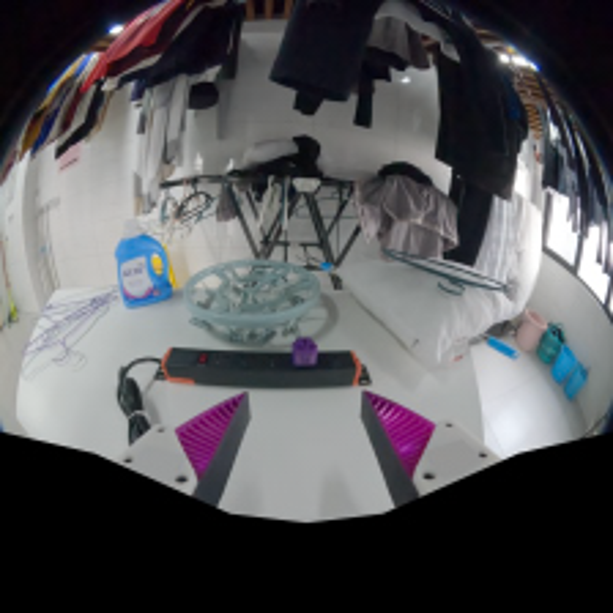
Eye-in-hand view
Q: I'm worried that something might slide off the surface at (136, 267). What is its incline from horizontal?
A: About 86 deg.
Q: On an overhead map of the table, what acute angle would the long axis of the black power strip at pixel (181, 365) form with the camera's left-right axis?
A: About 6 deg.
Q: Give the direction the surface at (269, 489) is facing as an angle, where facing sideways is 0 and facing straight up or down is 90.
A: About 90 deg.
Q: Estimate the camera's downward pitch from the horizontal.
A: About 30 deg.
